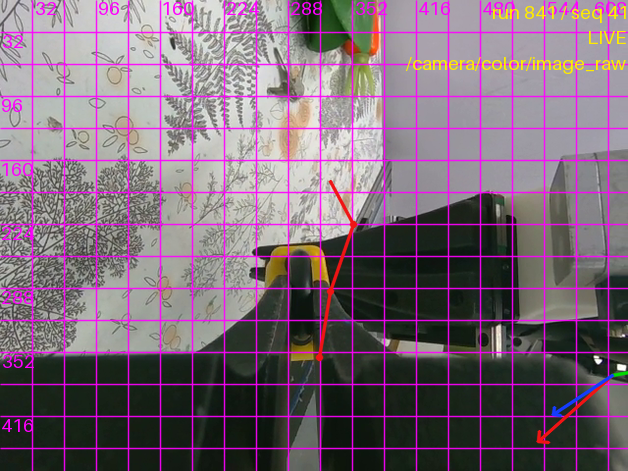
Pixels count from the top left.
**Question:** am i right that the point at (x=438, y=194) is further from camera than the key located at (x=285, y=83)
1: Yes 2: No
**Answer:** 1

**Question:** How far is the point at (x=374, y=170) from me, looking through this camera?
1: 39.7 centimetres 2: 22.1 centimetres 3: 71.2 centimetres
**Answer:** 3

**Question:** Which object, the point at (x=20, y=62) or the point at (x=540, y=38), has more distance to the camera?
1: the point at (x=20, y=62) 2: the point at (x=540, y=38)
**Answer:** 2

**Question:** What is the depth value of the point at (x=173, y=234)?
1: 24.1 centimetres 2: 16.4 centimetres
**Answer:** 1

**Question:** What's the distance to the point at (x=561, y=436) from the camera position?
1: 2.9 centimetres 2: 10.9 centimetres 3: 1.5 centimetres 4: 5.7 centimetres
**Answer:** 1

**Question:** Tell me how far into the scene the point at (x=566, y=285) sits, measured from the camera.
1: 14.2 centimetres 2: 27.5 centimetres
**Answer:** 1

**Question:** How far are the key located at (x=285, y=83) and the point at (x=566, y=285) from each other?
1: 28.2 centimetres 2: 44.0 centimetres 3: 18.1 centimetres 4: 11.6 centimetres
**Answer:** 1

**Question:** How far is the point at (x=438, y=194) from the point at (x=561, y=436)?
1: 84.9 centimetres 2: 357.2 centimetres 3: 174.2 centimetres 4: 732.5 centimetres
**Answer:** 1

